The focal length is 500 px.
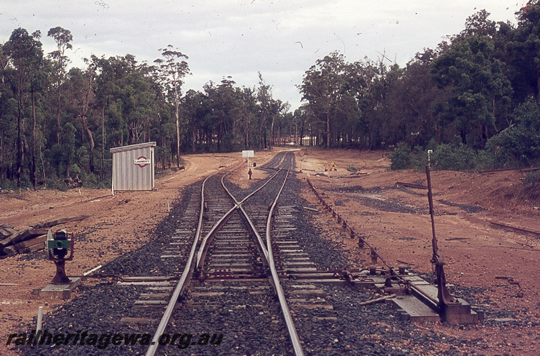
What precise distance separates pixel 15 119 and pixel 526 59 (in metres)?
38.4

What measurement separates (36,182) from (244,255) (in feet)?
110

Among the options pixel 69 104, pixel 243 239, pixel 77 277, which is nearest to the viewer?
pixel 77 277

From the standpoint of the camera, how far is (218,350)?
16.8 ft

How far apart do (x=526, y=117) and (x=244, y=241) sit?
18176 millimetres

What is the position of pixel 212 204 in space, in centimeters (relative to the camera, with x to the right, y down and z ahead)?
(-214, 99, 1867)

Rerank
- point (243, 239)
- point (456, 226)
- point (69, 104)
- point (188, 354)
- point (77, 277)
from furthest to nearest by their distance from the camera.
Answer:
point (69, 104)
point (456, 226)
point (243, 239)
point (77, 277)
point (188, 354)

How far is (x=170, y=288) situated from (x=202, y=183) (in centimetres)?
2338

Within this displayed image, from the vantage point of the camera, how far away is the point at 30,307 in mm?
6684

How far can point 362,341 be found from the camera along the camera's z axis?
5.35m

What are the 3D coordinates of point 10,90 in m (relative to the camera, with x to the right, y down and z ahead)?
(-19.83, -6.71, 37.97)

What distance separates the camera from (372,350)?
5074 mm

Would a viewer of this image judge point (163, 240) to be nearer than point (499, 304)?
No

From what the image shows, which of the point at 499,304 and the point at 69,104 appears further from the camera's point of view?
the point at 69,104

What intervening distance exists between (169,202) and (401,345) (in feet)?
53.5

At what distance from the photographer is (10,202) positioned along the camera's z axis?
25094 mm

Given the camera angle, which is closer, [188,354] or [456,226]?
[188,354]

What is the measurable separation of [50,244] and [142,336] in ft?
9.11

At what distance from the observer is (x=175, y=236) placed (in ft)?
39.4

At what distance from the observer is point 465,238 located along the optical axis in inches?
501

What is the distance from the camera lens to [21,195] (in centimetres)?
2700

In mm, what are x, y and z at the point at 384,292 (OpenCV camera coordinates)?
(1661, 1656, 7215)

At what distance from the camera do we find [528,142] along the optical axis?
23469 mm
